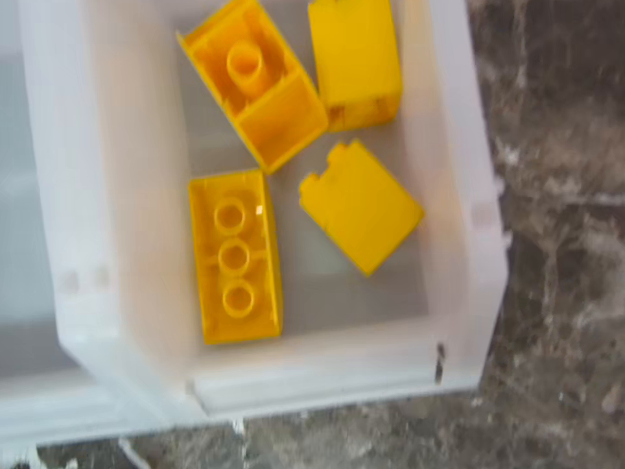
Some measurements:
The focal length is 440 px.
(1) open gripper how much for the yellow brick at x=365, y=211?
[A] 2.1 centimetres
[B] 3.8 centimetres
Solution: [B] 3.8 centimetres
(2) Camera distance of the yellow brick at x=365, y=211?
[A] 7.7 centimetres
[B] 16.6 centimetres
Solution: [B] 16.6 centimetres
